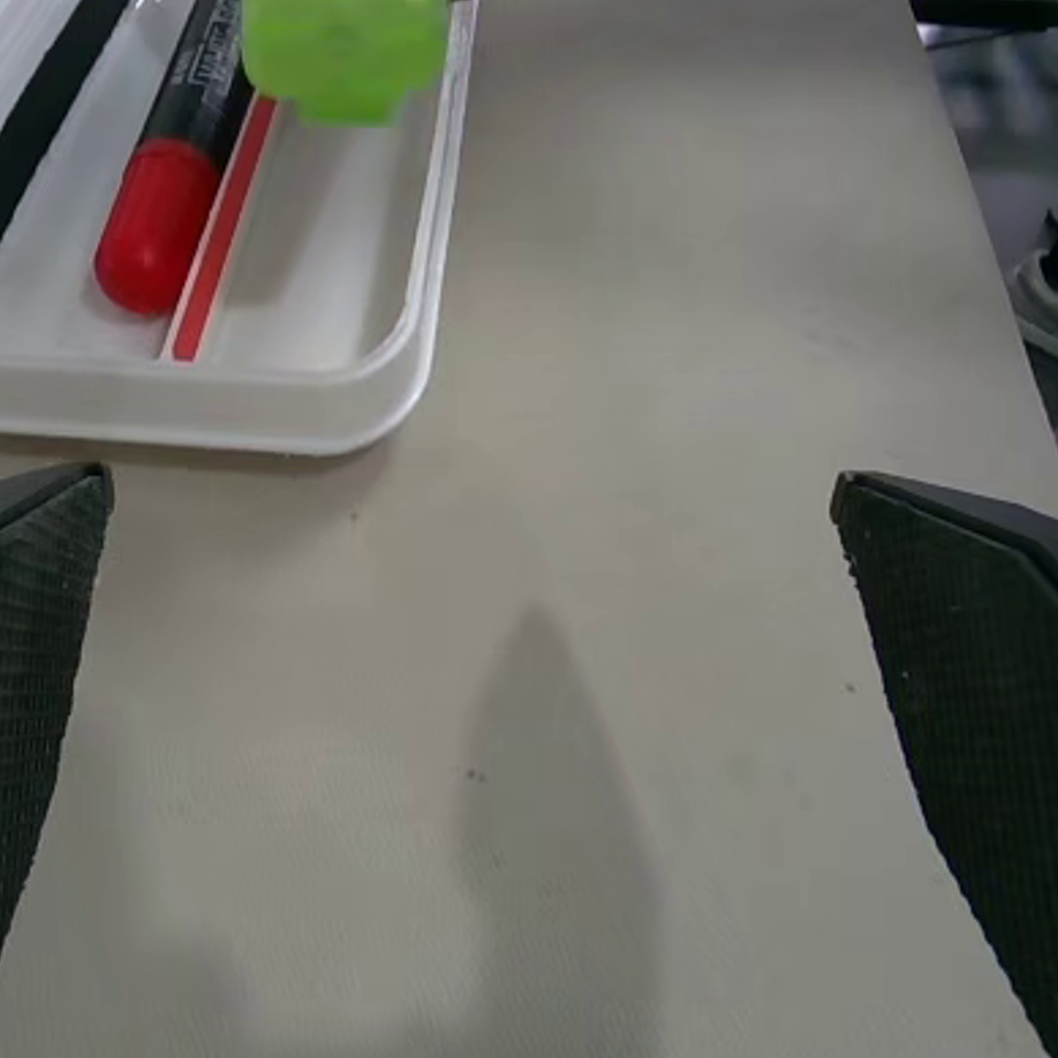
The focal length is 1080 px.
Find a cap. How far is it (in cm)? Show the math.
Pixel: (346, 14)
Edge pixels: (240, 16), (447, 21)
Size in the image = sqrt((447 - 240)^2 + (21 - 16)^2) = 207 px
Real size: about 2.8 cm
Depth = focal length * real size / size in the image = 1080 * 2.8 / 207 = 14.6 cm
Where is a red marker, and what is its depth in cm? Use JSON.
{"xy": [172, 107], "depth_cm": 18.7}
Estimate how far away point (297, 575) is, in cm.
15.4
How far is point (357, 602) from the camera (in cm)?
15.0
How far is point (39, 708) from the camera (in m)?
0.085
